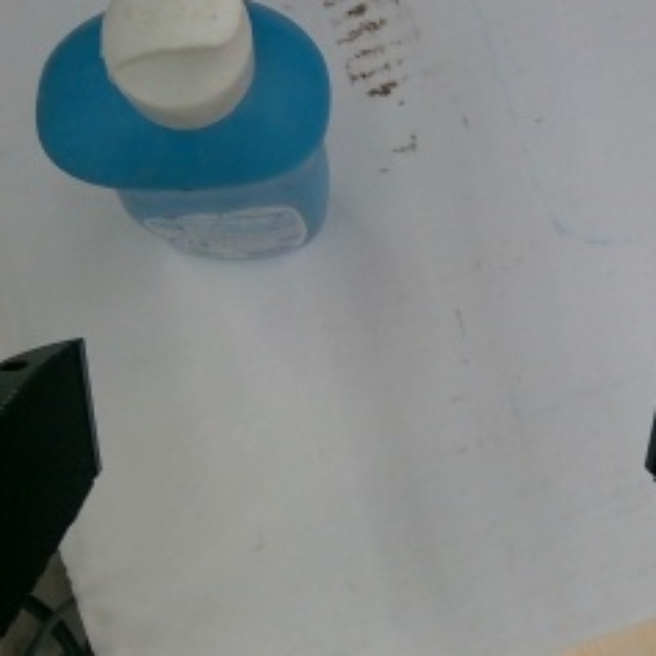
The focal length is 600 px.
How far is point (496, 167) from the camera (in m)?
0.32
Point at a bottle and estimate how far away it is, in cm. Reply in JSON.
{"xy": [186, 123], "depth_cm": 13.8}
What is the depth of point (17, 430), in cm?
7.8
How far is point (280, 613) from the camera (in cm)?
30.9
